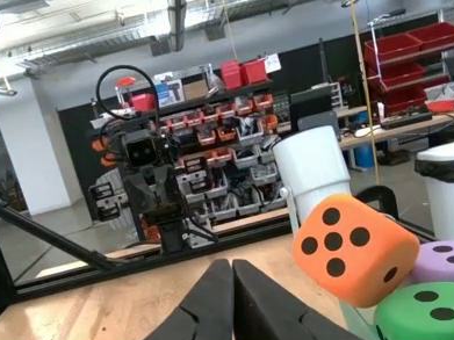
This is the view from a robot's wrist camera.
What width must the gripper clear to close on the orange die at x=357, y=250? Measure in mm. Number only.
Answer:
98
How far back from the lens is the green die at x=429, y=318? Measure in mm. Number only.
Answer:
267
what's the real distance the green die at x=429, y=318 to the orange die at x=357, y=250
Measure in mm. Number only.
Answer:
69
